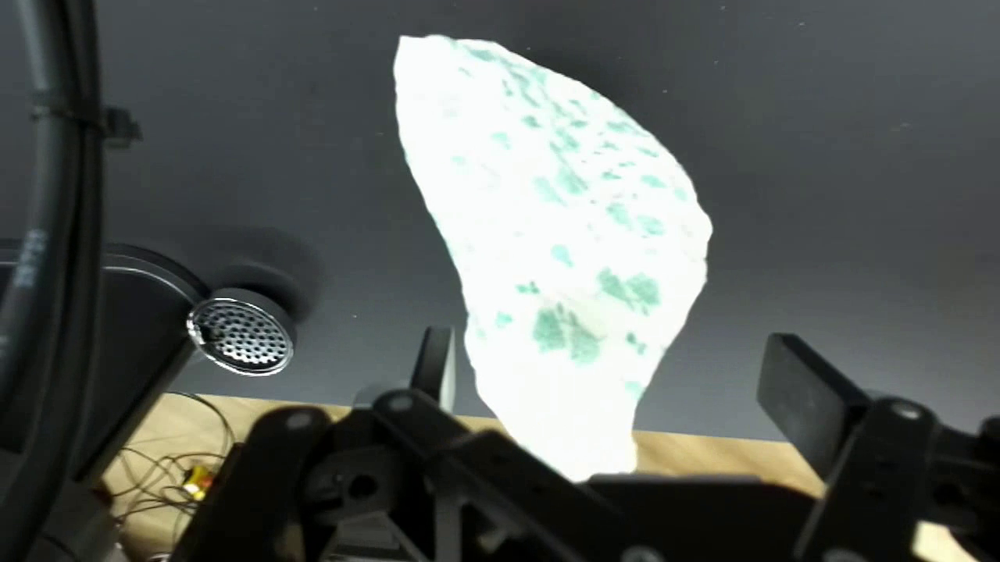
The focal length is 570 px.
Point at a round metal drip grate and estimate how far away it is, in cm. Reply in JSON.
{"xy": [241, 330], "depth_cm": 50.0}
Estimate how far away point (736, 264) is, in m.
0.463
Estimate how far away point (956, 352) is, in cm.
50.8
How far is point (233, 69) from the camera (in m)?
0.390
